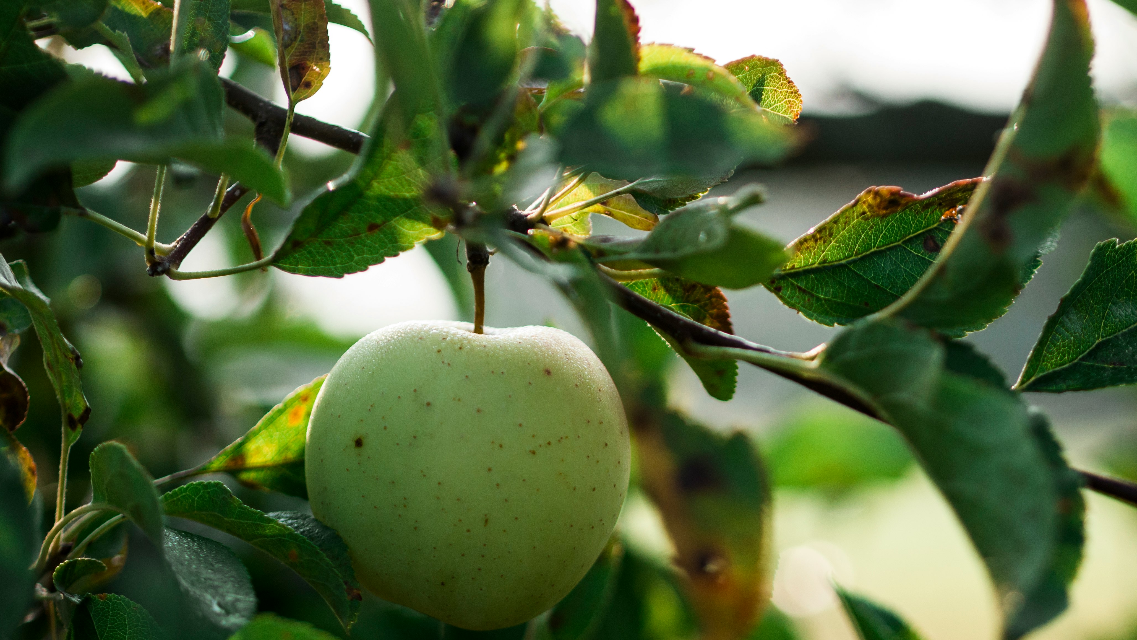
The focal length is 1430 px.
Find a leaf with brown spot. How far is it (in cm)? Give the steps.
Pixel: (710, 520)
Endpoints: (677, 413), (743, 639)
Size in pixels = √((743 - 677)² + (639 - 413)²) = 235 px
Real size ≈ 4.7 cm
Depth = focal length × real size / size in pixels = 1430 × 4.7 / 235 = 28.6 cm
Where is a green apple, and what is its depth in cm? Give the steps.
Pixel: (470, 466)
Endpoints: (310, 426), (620, 504)
Size in pixels = √((620 - 310)² + (504 - 426)²) = 320 px
Real size ≈ 6.6 cm
Depth = focal length × real size / size in pixels = 1430 × 6.6 / 320 = 29.5 cm
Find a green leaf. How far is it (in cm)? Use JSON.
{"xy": [1020, 178], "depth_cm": 24.1}
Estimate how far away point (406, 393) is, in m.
0.293
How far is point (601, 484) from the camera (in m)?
0.307
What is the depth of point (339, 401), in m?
0.299
